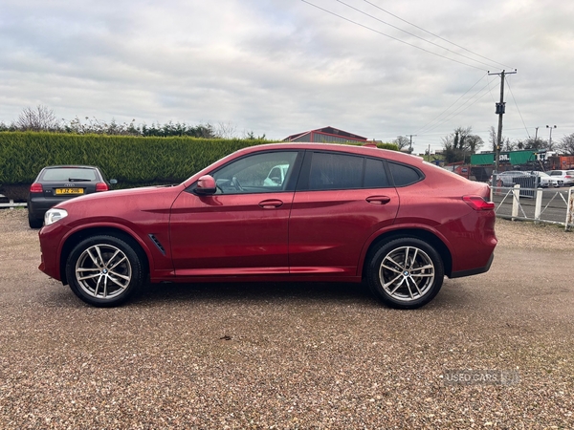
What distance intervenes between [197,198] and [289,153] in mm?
1004

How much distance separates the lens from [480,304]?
4211mm

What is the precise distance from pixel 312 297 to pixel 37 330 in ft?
8.16

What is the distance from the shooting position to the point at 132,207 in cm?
394

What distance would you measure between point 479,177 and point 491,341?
1578 inches

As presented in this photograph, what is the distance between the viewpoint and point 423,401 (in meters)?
2.41

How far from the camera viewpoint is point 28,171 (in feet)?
46.3

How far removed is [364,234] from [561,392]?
6.21 ft

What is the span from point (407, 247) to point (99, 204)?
2.93 metres

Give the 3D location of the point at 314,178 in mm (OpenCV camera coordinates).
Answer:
(265, -358, 4055)

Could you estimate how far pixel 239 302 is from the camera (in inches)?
163

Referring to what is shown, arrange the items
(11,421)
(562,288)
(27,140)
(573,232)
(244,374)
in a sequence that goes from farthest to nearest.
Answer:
1. (27,140)
2. (573,232)
3. (562,288)
4. (244,374)
5. (11,421)

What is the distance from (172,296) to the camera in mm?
4355

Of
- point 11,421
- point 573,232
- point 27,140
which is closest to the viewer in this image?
point 11,421

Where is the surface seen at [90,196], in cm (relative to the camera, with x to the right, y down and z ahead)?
(-194, -18, 412)

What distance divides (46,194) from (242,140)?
31.9 ft

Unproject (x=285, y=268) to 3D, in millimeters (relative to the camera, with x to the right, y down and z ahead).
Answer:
(-14, 518, 4000)

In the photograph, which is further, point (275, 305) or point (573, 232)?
point (573, 232)

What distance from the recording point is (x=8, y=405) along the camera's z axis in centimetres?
234

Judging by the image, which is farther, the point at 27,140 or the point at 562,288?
the point at 27,140

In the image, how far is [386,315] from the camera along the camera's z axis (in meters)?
3.81

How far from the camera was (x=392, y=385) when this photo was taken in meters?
2.59
